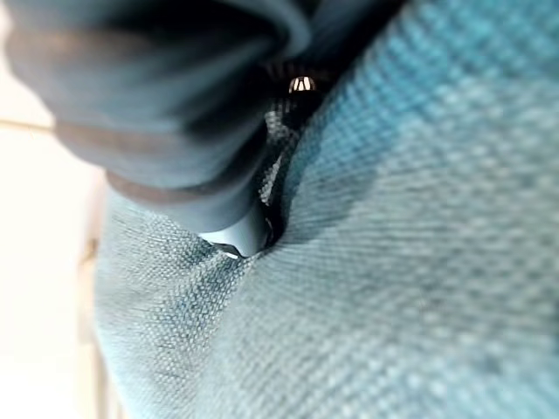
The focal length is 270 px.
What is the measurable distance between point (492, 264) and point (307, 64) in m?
0.06

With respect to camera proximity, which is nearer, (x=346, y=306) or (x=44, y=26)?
(x=44, y=26)

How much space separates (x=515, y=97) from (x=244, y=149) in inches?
1.98

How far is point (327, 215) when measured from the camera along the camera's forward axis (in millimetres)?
73

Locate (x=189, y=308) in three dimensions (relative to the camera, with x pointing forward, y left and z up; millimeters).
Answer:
(100, 28, -30)

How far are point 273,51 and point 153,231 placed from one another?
8.3cm

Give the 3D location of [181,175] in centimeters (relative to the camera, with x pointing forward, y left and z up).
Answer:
(5.9, 1.8, 1.0)

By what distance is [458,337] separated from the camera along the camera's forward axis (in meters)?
0.04

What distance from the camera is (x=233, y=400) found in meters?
0.08

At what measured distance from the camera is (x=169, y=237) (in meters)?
0.11

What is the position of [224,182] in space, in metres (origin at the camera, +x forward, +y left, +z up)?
(0.066, 0.010, 0.010)

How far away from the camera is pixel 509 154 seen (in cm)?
4.4

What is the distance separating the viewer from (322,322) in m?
0.06

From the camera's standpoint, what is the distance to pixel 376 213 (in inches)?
2.38

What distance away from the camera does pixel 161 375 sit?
0.338ft

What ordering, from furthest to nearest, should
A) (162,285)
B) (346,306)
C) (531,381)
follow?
(162,285)
(346,306)
(531,381)

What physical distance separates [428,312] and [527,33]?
0.154 ft

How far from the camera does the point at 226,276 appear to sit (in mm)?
96

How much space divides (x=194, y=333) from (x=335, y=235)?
6.2 centimetres

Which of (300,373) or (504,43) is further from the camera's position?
(300,373)

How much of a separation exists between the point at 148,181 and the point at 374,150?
51mm

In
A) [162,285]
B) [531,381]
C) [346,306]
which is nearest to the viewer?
[531,381]

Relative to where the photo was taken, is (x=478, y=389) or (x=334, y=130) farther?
(x=334, y=130)
